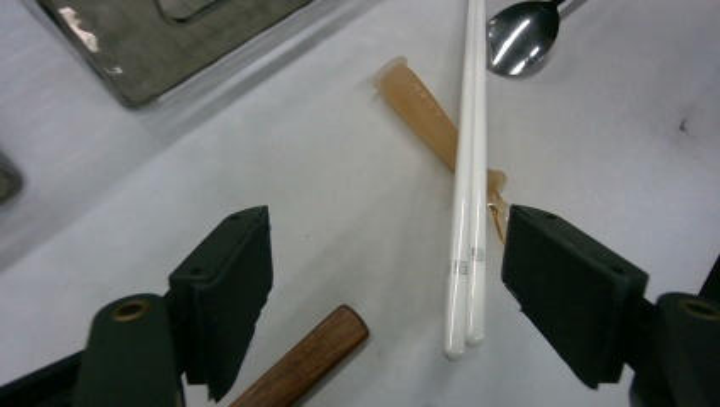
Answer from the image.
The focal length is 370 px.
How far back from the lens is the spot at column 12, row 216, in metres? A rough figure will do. It's roughly 0.15m from the lens.
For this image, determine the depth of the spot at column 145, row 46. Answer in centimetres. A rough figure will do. The depth is 15cm.
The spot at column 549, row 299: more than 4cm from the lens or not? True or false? true
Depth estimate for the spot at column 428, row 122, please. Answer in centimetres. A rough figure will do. Roughly 17cm.
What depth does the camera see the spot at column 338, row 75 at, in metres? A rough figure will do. Depth: 0.19m.
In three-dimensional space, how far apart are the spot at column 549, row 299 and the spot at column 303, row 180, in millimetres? 116mm or so.
